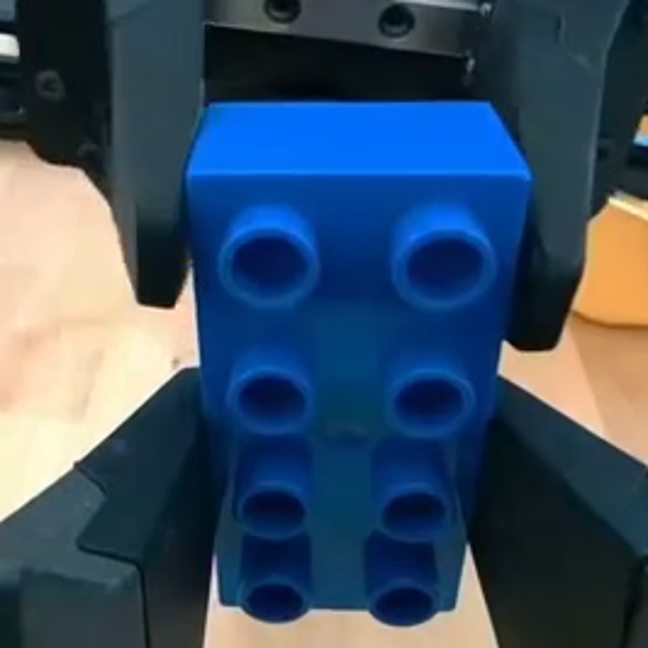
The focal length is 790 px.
I'm wondering whether the blue block at [359, 198] is less wide than 0.71 inches.
1. Yes
2. No
Answer: 2
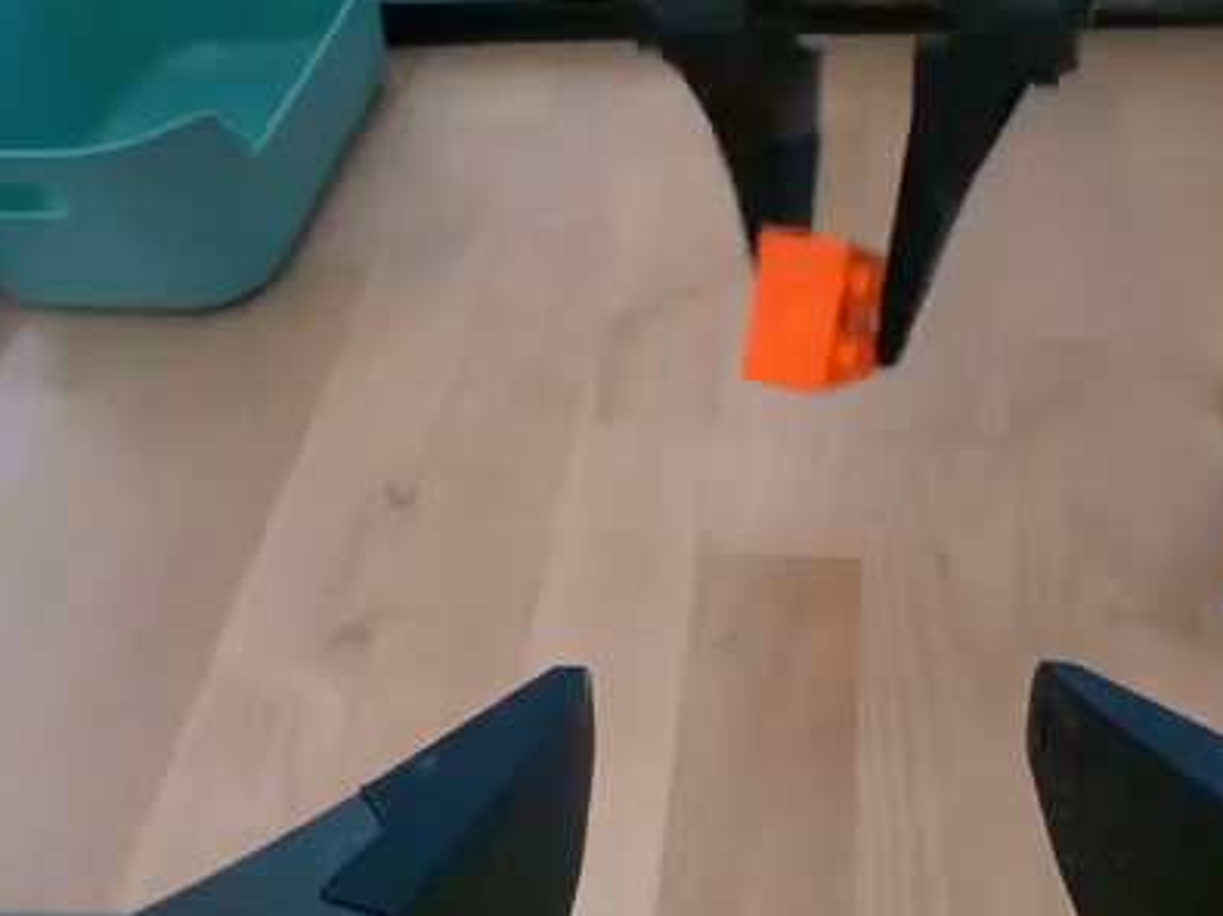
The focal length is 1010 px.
I'm wondering whether the orange block at [812, 341] is less wide than 2.1 inches.
1. No
2. Yes
Answer: 2
